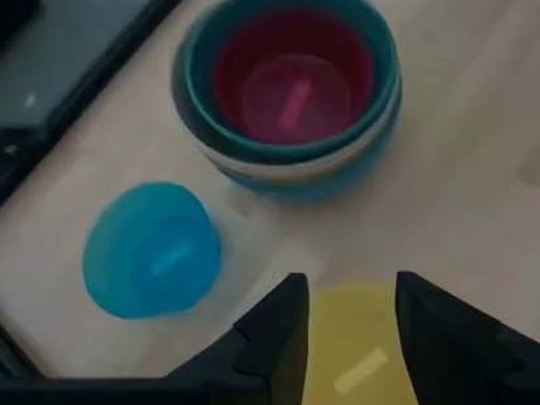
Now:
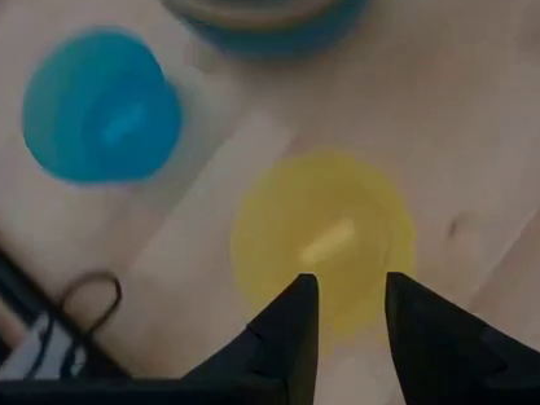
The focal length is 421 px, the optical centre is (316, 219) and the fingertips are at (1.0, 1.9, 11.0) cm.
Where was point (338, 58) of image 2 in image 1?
[362, 197]
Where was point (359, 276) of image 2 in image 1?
[390, 403]
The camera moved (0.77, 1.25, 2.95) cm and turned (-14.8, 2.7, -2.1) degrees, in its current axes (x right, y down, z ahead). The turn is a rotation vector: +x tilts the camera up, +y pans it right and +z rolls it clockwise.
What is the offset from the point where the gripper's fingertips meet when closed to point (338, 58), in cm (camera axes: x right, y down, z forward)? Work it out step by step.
In image 1: (362, 197)
Lens distortion: small
Corrected for the turn = (362, 197) rotated by (14.8, -2.7, 2.1) degrees = (347, 86)
Disparity in y = 86 - 58 = 28 px
Pixels from centre = 86 - 219 = -133 px
Depth = (focal length · move down - pixels from centre · move ahead) / disparity = (421 · 1.25 - (-133) · 2.95) / 28 = (526.25 - (-392.35)) / 28 = 918.6 / 28 = 32.8 cm
Right of the camera = (x - centre x) · depth / focal length = (338 - 316) · 32.8 / 421 = 1.7 cm
Down from the camera = (y - centre y) · depth / focal length = (58 - 219) · 32.8 / 421 = -12.5 cm
Offset = (right, down, depth) - fingertips = (1.7, -12.5, 32.8) - (1.0, 1.9, 11.0) = (0.7, -14.4, 21.8) cm
If I closed now, would that point be between the fingertips? no
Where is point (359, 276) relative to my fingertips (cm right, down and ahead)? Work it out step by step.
In image 1: (390, 403)
Lens distortion: small
Corrected for the turn = (390, 403) rotated by (14.8, -2.7, 2.1) degrees = (361, 285)
Disparity in y = 285 - 276 = 9 px, too small to triangulate
Depth by eye ≈ 30.4 cm
Right of the camera = (x - centre x) · depth / focal length = (359 - 316) · 30.4 / 421 = 3.1 cm
Down from the camera = (y - centre y) · depth / focal length = (276 - 219) · 30.4 / 421 = 4.1 cm
Offset = (right, down, depth) - fingertips = (3.1, 4.1, 30.4) - (1.0, 1.9, 11.0) = (2.1, 2.2, 19.4) cm
If I closed now, would that point be between the fingertips? no
